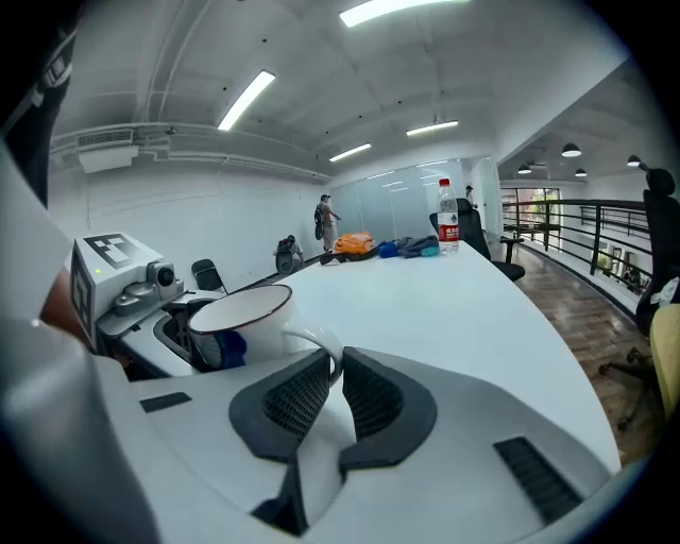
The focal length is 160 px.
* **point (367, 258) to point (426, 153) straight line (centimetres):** 505.8
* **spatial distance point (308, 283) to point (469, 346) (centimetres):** 40.9
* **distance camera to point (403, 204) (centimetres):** 443.5
